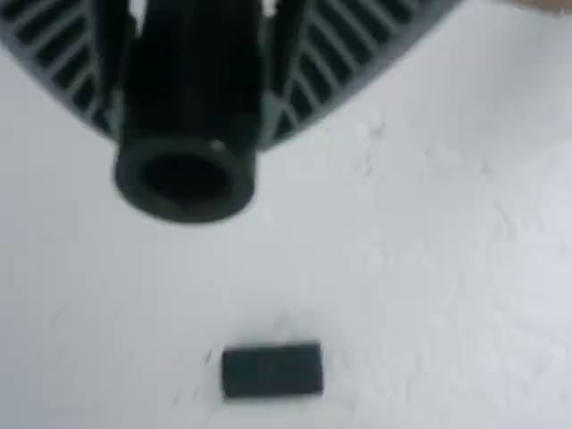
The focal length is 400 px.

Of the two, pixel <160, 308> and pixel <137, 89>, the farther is pixel <160, 308>.
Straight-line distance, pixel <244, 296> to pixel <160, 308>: 5.8 cm.
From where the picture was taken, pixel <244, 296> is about 28.5 cm away.
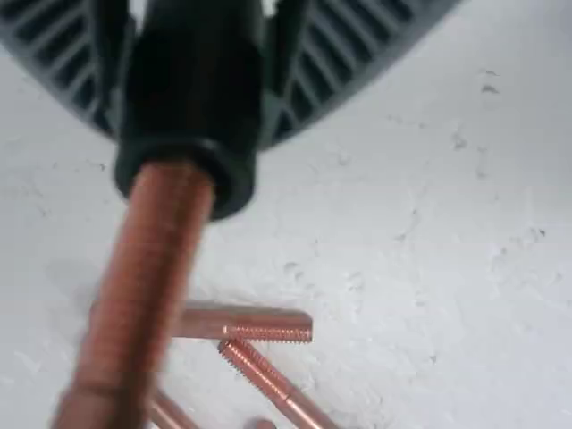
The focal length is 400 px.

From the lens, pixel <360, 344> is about 20.4 cm away.
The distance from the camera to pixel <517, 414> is 19.5 cm.
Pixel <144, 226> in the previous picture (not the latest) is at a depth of 28.9 cm.
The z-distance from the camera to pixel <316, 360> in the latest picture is 20.4 cm.
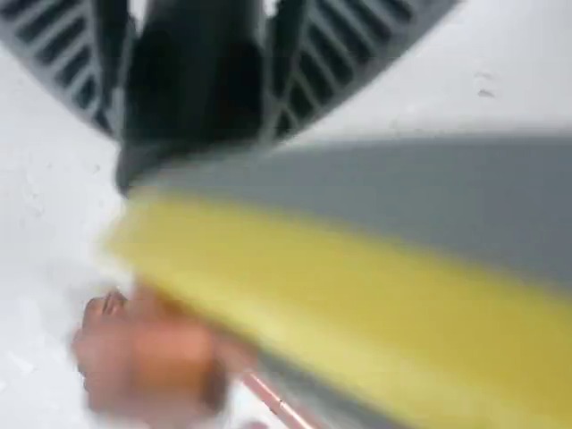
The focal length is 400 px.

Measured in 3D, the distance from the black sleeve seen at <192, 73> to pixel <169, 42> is 0.8 cm.
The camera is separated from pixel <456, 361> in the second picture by 20.0 cm.
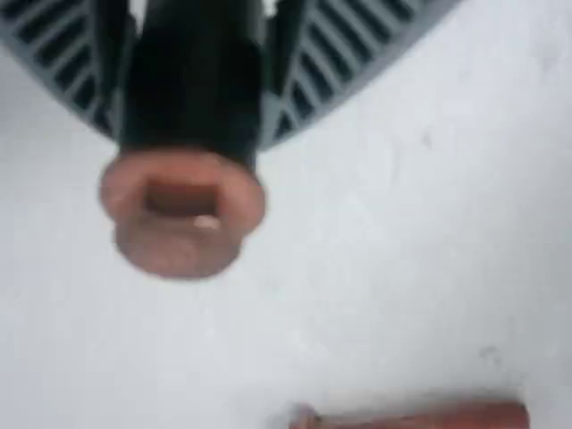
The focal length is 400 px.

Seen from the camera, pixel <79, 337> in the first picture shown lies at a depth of 27.8 cm.
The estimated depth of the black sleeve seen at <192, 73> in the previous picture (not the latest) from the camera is 8.0 cm.
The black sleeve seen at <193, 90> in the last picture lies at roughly 10.6 cm from the camera.
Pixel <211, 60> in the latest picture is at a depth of 11.0 cm.
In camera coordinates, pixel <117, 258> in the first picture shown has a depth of 28.6 cm.
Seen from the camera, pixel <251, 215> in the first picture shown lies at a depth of 29.3 cm.
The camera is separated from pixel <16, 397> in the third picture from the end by 20.1 cm.
